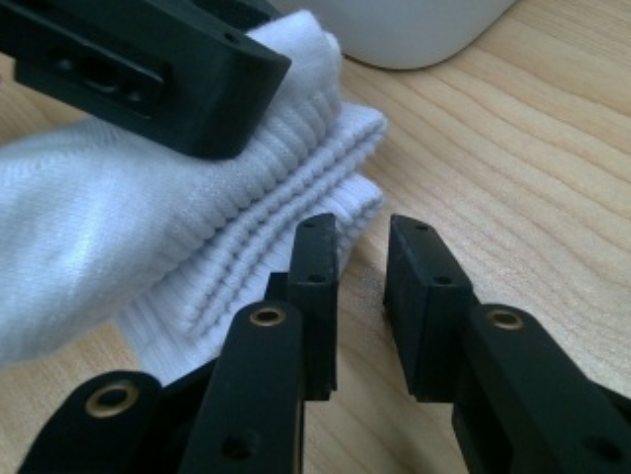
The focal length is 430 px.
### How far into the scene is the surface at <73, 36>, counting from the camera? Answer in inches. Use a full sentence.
Seen from the camera, the surface at <73, 36> lies at a depth of 3.0 inches.

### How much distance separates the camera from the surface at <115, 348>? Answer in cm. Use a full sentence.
The range from the camera to the surface at <115, 348> is 11.1 centimeters.

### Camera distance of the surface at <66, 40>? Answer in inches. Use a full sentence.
The estimated depth of the surface at <66, 40> from the camera is 3.0 inches.

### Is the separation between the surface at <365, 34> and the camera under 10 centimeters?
no

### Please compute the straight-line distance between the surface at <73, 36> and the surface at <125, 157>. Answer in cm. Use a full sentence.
A straight line from the surface at <73, 36> to the surface at <125, 157> would be 2.2 centimeters long.

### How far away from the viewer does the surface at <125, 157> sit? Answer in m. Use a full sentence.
The estimated depth of the surface at <125, 157> from the camera is 0.082 meters.

